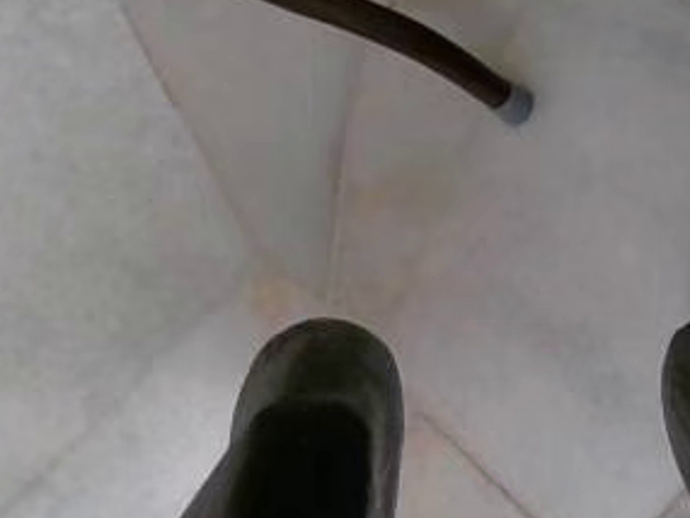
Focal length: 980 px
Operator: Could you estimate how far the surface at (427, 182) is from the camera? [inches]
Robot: About 26.3 in.
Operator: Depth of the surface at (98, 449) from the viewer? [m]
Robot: It's 0.637 m away.
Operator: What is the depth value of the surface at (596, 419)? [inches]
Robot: Somewhere near 25.5 in.
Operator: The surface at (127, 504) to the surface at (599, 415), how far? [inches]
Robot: Best guess: 12.5 in.
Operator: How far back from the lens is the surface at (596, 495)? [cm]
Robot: Maybe 64.0 cm.
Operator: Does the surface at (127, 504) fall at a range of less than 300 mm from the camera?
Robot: No
